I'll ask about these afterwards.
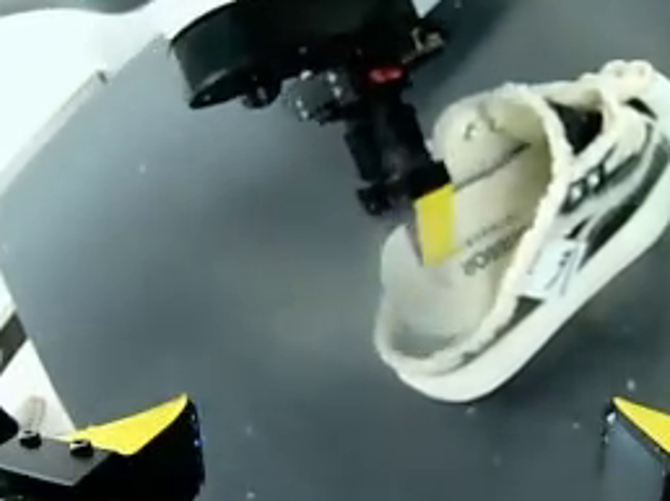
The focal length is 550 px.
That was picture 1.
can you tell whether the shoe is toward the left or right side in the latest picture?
right
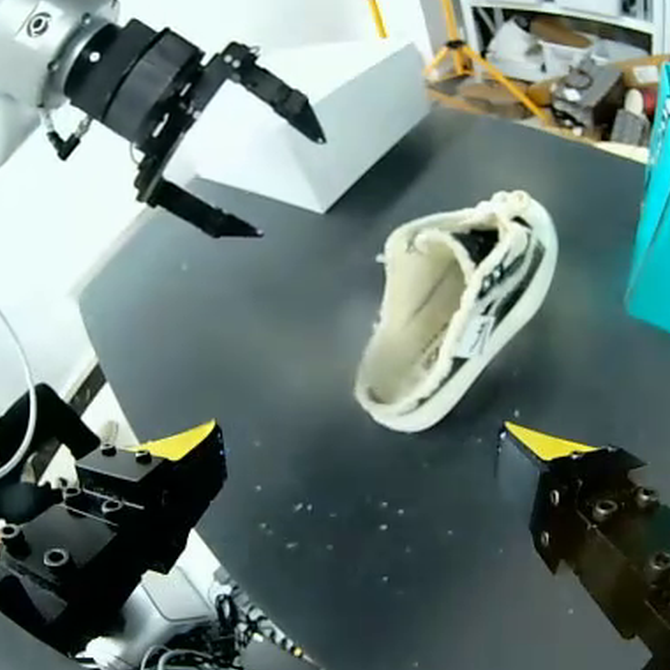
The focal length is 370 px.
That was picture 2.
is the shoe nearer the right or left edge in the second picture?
right
